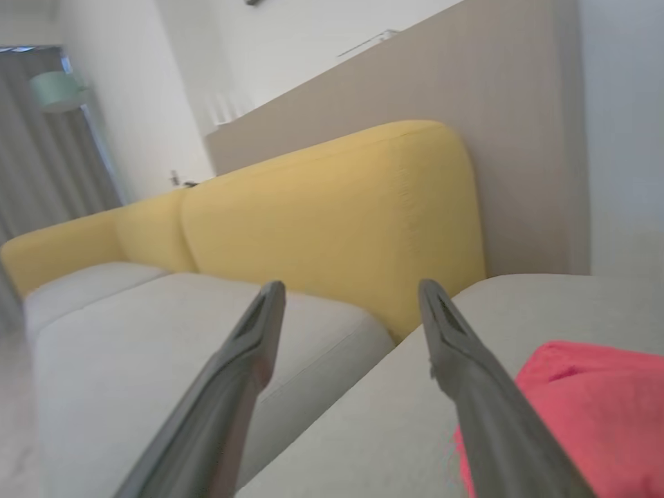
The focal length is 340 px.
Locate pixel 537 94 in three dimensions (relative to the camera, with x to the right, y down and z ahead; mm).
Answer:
(409, -309, 656)

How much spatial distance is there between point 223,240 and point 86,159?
243.3cm

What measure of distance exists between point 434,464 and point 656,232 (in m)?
0.914

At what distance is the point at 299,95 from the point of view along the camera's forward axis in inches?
44.09

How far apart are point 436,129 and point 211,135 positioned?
120.3 cm

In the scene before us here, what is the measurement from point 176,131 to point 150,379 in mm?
1571

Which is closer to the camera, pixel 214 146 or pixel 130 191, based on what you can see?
pixel 214 146

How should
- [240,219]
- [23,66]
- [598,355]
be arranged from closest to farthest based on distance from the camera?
[598,355] < [240,219] < [23,66]

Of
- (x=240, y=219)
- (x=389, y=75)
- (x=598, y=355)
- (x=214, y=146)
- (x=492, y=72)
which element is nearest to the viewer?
(x=598, y=355)

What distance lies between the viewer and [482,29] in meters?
0.690

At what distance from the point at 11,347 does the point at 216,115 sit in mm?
1945

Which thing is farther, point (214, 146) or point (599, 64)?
point (214, 146)

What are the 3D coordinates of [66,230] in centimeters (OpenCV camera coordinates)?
(-167.4, -11.5, 217.9)

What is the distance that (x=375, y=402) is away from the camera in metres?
0.362

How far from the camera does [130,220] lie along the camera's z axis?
1.894m

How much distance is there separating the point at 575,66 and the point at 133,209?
204.8 cm

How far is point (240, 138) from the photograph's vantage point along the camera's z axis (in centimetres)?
144.3

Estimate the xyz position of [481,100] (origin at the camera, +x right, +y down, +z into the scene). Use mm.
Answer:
(329, -327, 736)

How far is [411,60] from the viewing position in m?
0.820

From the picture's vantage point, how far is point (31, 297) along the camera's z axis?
1708mm

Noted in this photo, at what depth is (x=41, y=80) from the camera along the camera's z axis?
2235 mm

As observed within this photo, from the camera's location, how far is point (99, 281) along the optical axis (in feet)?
5.183

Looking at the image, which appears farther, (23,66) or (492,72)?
(23,66)
